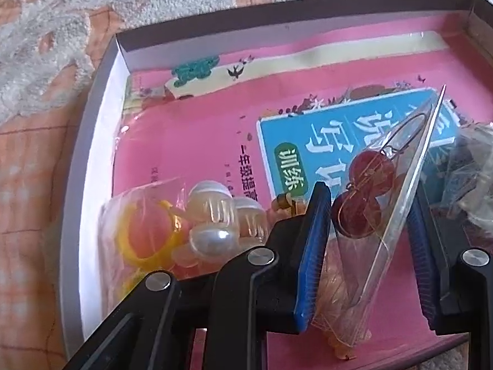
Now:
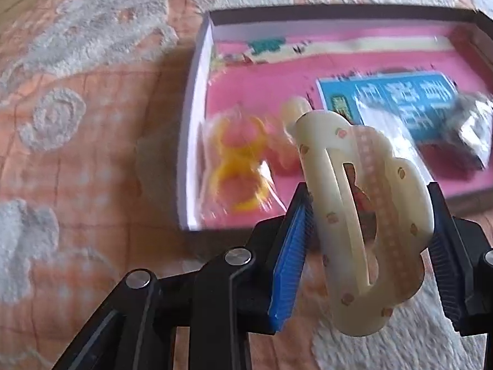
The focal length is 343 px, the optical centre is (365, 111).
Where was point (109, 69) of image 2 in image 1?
[17, 123]
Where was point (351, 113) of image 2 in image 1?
[304, 174]
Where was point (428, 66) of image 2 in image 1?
[415, 79]
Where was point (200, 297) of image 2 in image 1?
on the gripper
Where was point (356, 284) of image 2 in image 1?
moved
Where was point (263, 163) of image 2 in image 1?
hidden
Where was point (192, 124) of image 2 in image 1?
[85, 221]
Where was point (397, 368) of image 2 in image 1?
out of view
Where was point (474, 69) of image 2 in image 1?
[476, 75]
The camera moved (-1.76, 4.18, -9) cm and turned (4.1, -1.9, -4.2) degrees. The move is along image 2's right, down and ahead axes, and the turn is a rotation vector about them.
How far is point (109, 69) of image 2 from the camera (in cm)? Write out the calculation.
In image 1: (17, 123)
Lens distortion: too large to triangulate
Depth by eye ≈ 25.6 cm
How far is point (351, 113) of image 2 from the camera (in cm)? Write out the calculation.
In image 1: (304, 174)
Lens distortion: small
Corrected for the turn = (304, 174) rotated by (-4.1, 1.9, 4.2) degrees = (309, 195)
Parallax in y = 195 − 113 = 82 px
Pixels from centre = 195 − 111 = 84 px
Depth = (focal length × move down − pixels from centre × move ahead) / parallax = (343 × 4.18 − 84 × (-9)) / 82 = (1433.74 − (-756)) / 82 = 2189.74 / 82 = 26.7 cm
